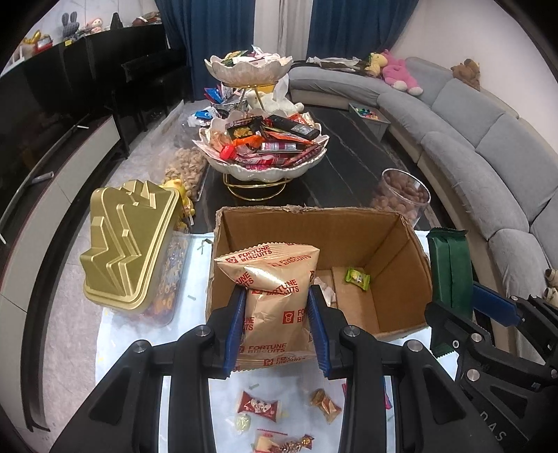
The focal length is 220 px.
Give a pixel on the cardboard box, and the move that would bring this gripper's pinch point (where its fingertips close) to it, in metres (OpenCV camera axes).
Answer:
(401, 251), offset (0.168, -0.015, 0.123)

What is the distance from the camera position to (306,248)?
13.5 centimetres

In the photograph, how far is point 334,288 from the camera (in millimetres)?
332

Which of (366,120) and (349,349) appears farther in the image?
(366,120)

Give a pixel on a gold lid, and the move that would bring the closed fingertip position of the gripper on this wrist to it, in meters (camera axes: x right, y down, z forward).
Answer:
[129,244], offset (-0.184, -0.025, 0.093)

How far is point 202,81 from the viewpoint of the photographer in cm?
180.9

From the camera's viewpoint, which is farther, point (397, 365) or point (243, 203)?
point (243, 203)

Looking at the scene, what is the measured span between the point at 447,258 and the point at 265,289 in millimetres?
121

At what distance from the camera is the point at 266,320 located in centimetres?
9.8

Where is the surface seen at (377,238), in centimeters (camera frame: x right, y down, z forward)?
(14.5, 0.2, 28.6)

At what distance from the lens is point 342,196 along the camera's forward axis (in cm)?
48.3

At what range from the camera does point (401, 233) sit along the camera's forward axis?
0.251 m

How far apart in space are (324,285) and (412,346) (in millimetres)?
253

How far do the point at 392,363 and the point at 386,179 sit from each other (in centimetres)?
34.4

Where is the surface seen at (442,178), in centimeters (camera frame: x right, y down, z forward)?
(89.1, -31.3, 87.1)

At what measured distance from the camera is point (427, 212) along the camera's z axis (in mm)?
1046

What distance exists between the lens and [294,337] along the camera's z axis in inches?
4.20

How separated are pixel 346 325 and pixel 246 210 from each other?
7.05 inches

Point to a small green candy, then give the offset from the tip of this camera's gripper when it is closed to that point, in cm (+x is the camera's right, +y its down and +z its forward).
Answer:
[357, 278], offset (13.2, 3.2, 19.5)

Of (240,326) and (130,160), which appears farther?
(130,160)
